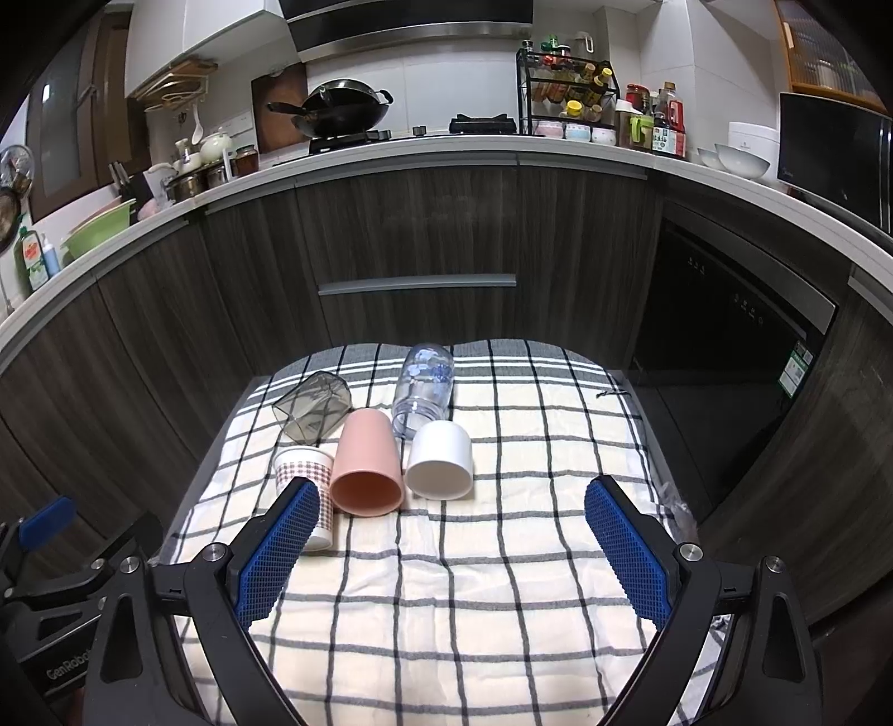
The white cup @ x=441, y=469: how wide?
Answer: Best guess: 6.2 cm.
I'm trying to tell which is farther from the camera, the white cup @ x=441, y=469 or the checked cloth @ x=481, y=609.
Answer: The white cup is the farther one.
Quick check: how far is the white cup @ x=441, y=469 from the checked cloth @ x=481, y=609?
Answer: Roughly 13.8 cm in a straight line.
